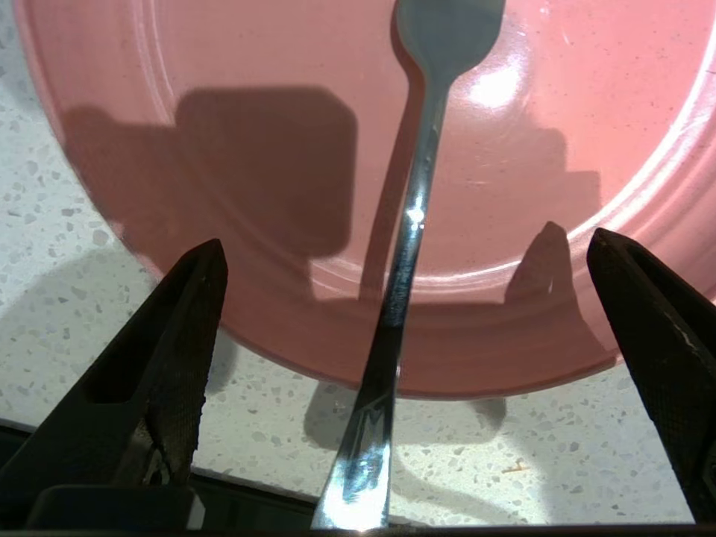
**Question:** Find the distance between the spot at (346, 359) and the camera. No need to be exact.
**Answer:** The scene depth at the spot at (346, 359) is 0.13 meters.

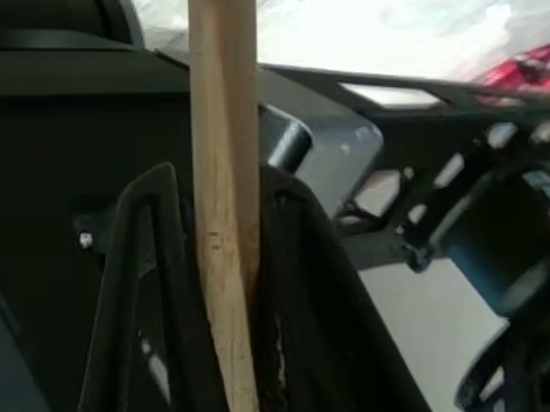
**Question:** Find the distance between the spot at (36, 82) and the camera. No need to be exact.
**Answer:** The scene depth at the spot at (36, 82) is 0.38 meters.

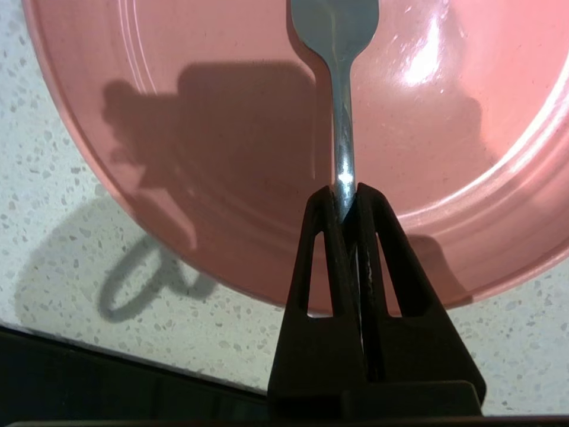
**Question:** Find the distance between the spot at (362, 72) and the camera. No need to be exact.
**Answer:** The scene depth at the spot at (362, 72) is 0.13 meters.

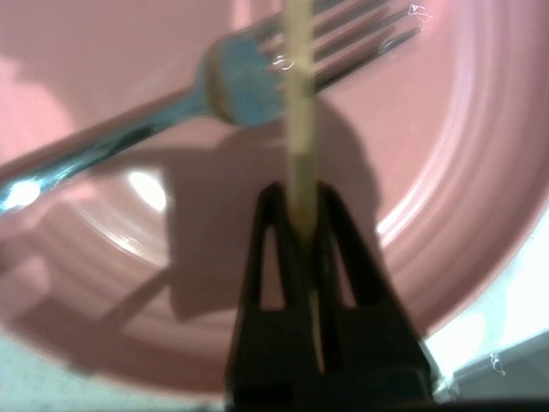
**Question:** Find the distance between the spot at (486, 216) and the camera. No need to be exact.
**Answer:** The scene depth at the spot at (486, 216) is 0.12 meters.

